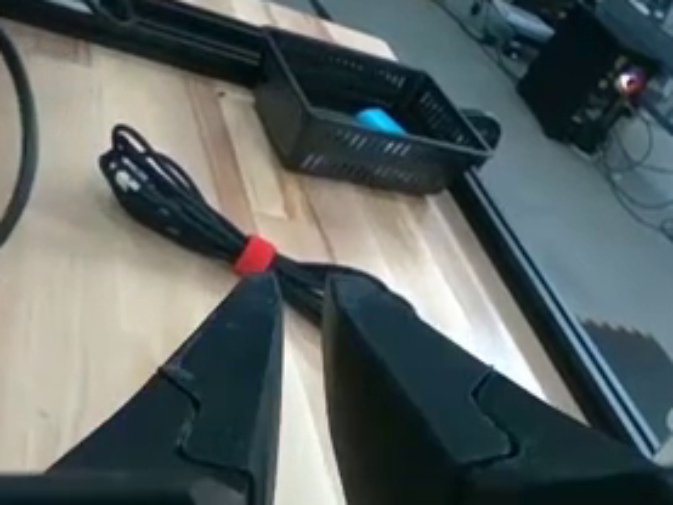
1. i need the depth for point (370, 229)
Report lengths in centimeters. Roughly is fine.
Roughly 51 centimeters from the viewpoint.
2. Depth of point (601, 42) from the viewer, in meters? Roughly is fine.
Its depth is about 3.37 meters.
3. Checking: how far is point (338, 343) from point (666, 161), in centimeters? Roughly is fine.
369 centimeters
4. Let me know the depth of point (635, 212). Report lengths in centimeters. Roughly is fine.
It's roughly 327 centimeters from the lens.
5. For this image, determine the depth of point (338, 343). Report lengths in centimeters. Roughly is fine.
10 centimeters from the camera.
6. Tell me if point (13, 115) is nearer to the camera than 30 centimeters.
Nope.
